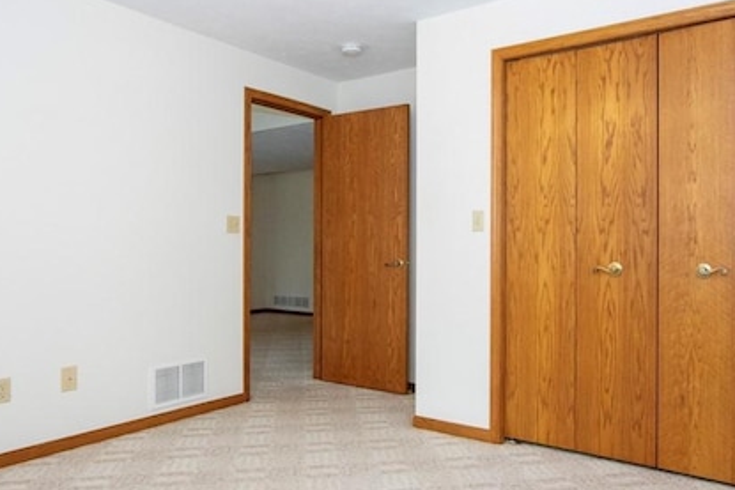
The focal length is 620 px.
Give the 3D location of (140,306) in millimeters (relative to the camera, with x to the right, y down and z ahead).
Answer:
(-1184, 329, 3246)

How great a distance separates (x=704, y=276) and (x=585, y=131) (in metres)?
0.81

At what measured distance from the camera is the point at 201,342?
11.7 ft

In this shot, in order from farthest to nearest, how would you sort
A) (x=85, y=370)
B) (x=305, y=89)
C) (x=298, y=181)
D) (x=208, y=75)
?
1. (x=298, y=181)
2. (x=305, y=89)
3. (x=208, y=75)
4. (x=85, y=370)

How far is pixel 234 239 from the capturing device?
379cm

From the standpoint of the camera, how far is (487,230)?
3034 mm

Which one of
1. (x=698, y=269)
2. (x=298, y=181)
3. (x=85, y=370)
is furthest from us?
(x=298, y=181)

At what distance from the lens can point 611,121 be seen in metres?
2.72

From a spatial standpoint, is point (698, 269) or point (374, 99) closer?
point (698, 269)

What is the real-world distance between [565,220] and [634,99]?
0.58 metres

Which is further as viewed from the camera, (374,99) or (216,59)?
(374,99)

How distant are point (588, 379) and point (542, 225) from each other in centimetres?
74

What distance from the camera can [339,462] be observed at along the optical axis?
106 inches

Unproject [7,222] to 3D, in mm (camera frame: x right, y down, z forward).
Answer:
(-1542, -94, 2706)

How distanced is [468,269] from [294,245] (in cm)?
679

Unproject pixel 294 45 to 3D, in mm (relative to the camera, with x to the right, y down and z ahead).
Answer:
(-425, -1173, 3743)

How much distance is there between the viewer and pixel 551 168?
288 cm

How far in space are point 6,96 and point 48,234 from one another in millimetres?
606

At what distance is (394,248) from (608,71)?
70.1 inches

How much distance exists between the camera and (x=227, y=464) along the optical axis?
268 cm

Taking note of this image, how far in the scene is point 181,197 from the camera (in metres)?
3.49

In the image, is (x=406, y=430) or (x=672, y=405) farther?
(x=406, y=430)

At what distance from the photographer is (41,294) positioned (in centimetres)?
281
